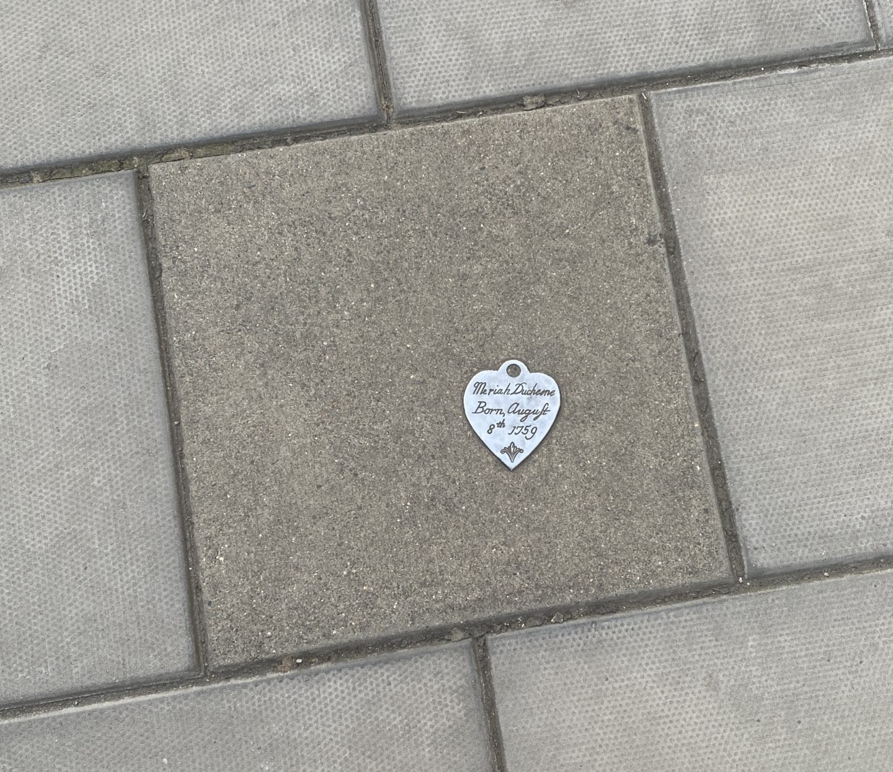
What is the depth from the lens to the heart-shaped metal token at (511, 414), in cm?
79.9
